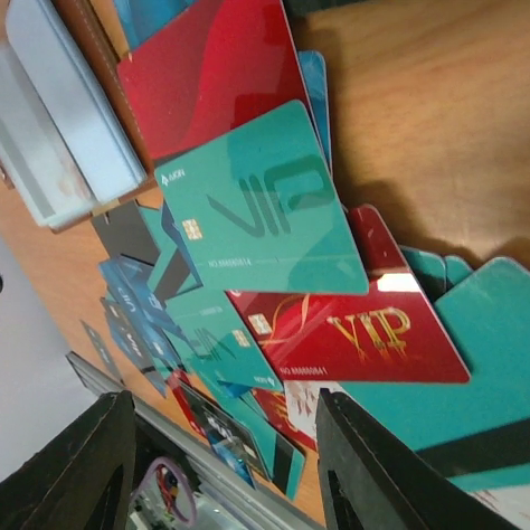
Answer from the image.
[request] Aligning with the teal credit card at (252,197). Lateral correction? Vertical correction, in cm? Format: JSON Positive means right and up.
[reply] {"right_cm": 0.8, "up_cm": 3.0}
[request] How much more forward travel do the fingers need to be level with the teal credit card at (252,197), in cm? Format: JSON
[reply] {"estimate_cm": 6.0}
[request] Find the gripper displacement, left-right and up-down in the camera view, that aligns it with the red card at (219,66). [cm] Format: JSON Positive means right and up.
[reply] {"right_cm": -0.2, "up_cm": 6.7}
